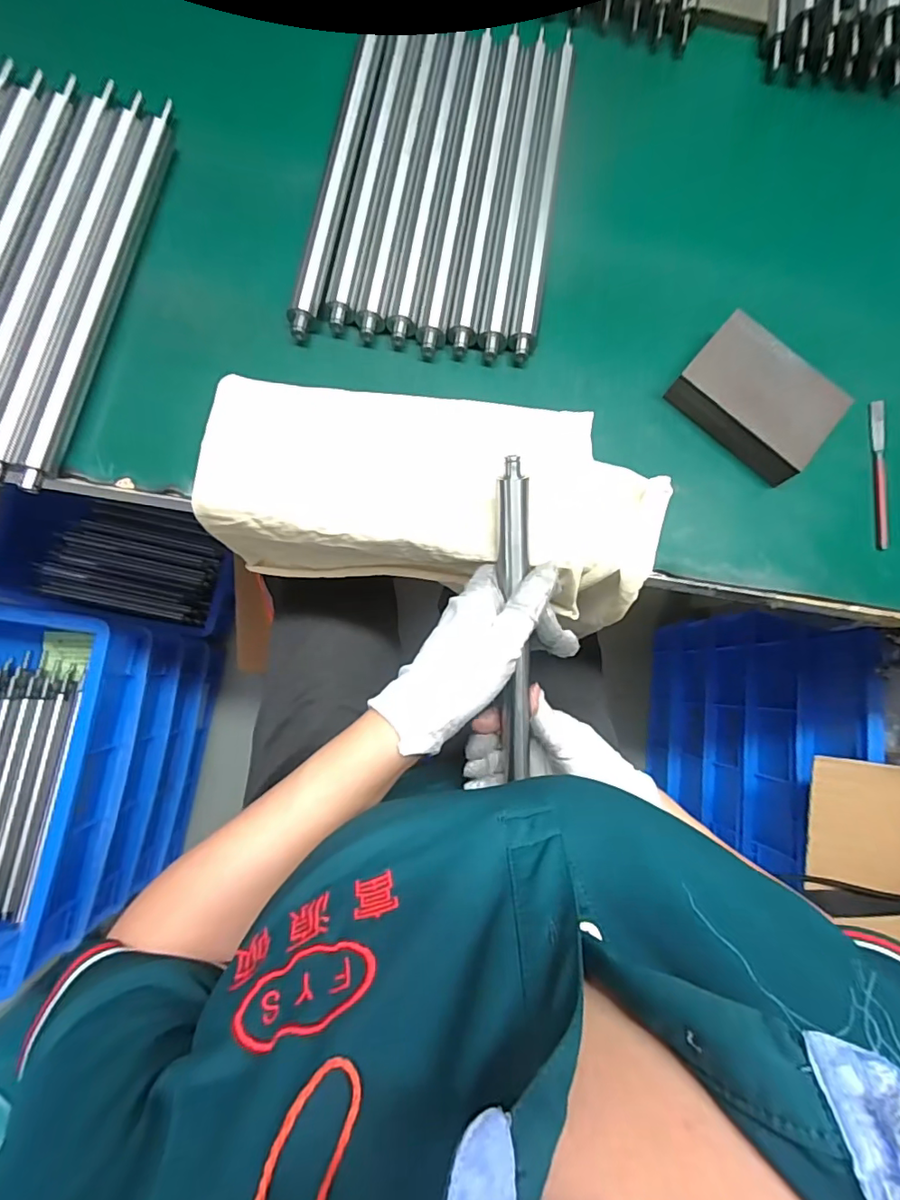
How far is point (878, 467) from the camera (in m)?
0.35
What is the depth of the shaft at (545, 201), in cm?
36.2
